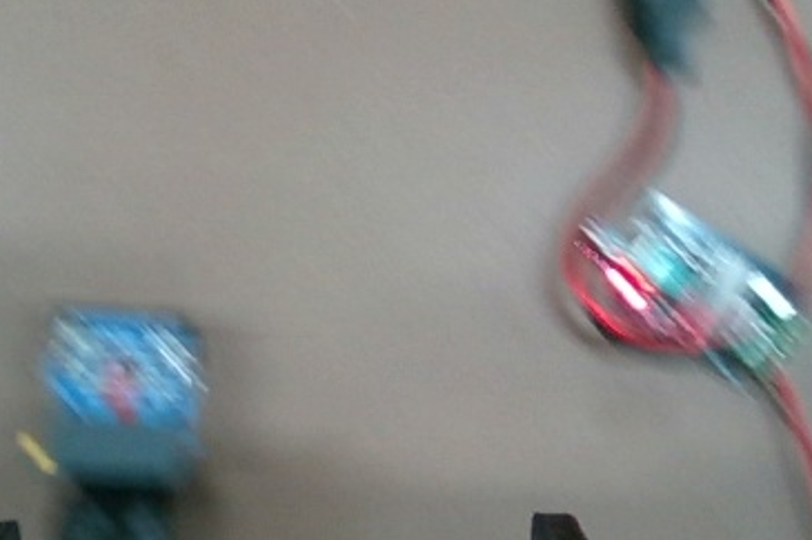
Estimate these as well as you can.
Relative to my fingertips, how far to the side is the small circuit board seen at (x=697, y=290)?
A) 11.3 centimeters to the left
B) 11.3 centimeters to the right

B) 11.3 centimeters to the right

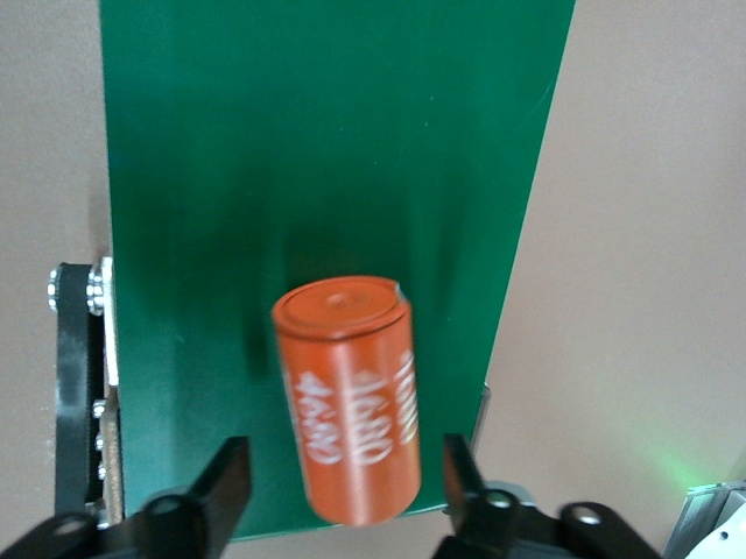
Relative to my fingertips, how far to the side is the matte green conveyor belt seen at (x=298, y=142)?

1.5 centimeters to the left

